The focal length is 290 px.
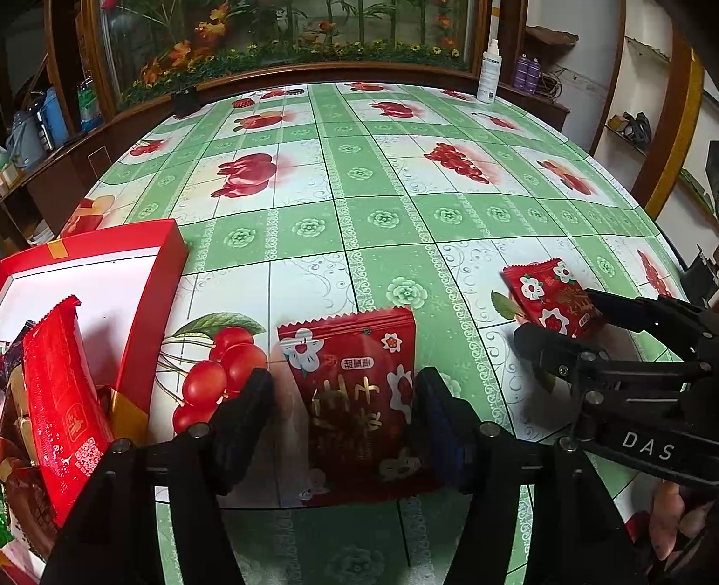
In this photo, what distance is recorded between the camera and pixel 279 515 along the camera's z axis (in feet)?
0.28

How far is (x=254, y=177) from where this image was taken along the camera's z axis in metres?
0.23

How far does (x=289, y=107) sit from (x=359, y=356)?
0.44 m

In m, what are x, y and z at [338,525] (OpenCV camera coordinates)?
(-0.006, 0.089, 0.084)

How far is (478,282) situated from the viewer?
0.536 feet

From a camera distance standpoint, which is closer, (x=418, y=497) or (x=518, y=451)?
(x=518, y=451)

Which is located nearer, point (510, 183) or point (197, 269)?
point (197, 269)

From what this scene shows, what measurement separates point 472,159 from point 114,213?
389 mm

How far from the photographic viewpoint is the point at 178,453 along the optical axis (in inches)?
2.24

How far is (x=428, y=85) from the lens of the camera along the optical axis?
1063mm

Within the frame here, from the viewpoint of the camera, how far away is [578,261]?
0.605ft

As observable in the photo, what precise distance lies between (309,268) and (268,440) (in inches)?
3.83

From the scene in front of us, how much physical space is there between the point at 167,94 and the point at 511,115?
1279mm

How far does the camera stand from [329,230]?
186 millimetres

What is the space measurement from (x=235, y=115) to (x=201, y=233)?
1.056 feet

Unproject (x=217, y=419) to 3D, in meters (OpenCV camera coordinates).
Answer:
(-0.045, 0.040, 0.077)

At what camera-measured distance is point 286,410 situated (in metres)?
0.11

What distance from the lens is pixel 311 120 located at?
0.34m

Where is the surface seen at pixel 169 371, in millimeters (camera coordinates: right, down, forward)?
(-96, 40, 118)

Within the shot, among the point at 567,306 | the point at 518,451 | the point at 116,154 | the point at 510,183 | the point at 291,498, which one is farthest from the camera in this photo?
the point at 116,154

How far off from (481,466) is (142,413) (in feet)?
0.45

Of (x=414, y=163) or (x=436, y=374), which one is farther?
(x=414, y=163)

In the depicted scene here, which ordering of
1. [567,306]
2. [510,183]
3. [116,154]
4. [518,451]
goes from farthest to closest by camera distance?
[116,154] → [510,183] → [567,306] → [518,451]
